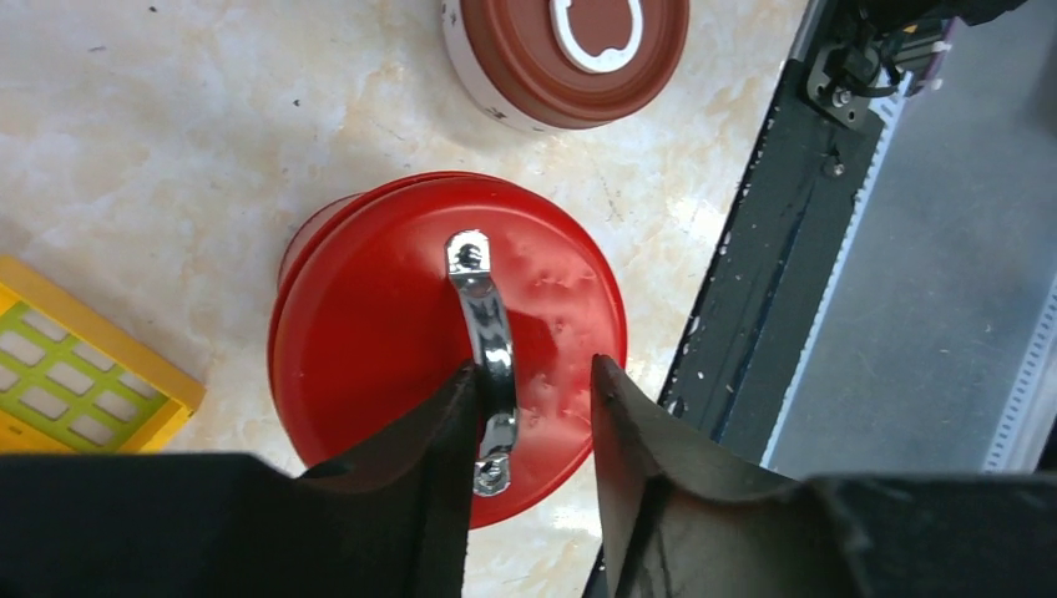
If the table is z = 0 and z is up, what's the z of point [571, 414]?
Its height is 16.1 centimeters.
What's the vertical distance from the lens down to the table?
It's 29.8 centimeters up.
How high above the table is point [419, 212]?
It's 15.6 centimeters up.
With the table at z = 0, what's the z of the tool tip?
I'd estimate 16.7 centimeters.
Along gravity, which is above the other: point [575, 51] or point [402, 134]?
Point [575, 51] is higher.
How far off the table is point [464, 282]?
It's 16.3 centimeters up.
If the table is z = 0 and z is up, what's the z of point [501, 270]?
Its height is 15.9 centimeters.
